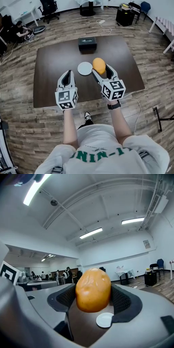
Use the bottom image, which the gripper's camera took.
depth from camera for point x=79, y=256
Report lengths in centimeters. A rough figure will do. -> Its depth is about 448 cm.
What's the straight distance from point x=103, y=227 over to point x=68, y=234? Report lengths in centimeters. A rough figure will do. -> I'd say 234 cm.
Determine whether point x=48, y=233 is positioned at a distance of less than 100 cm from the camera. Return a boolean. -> false
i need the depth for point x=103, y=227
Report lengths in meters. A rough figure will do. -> Its depth is about 2.74 m.
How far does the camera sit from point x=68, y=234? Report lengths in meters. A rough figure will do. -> 3.17 m.
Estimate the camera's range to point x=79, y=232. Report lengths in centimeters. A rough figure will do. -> It's roughly 312 cm from the lens.
